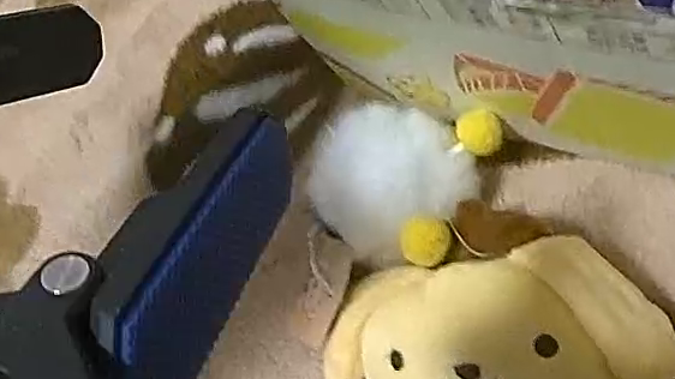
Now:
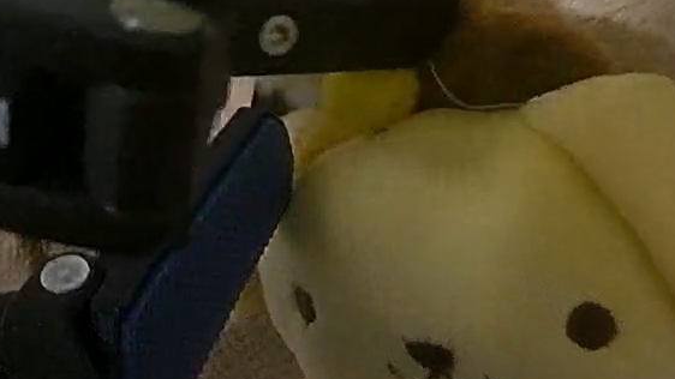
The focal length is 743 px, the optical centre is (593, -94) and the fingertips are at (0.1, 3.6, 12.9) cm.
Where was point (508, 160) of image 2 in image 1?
[500, 275]
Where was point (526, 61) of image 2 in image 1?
[508, 234]
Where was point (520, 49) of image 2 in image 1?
[504, 229]
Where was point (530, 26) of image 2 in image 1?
[509, 218]
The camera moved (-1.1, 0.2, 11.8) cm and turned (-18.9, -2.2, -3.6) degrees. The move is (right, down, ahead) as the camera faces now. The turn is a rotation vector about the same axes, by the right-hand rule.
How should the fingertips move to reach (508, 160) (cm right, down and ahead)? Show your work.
Match in image 1: (500, 275)
Lens distortion: too large to triangulate
Depth by eye ≈ 9.7 cm
Right of the camera ≈ -1.2 cm
Down from the camera ≈ 3.5 cm
From the fingertips = (right, down, depth) - fingertips = (-1.2, 3.5, 9.7) - (0.1, 3.6, 12.9) = (-1.3, -0.1, -3.2) cm
Would the fingertips close on that exact spot? maybe
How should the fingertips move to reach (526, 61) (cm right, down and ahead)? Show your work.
Match in image 1: (508, 234)
Lens distortion: too large to triangulate
Depth by eye ≈ 11.0 cm
Right of the camera = (x - centre x) * depth / focal length = (526 - 593) * 11.0 / 743 = -1.0 cm
Down from the camera = (y - centre y) * depth / focal length = (61 - (-94)) * 11.0 / 743 = 2.3 cm
From the fingertips = (right, down, depth) - fingertips = (-1.0, 2.3, 11.0) - (0.1, 3.6, 12.9) = (-1.1, -1.3, -1.9) cm
Would the fingertips close on that exact spot? maybe
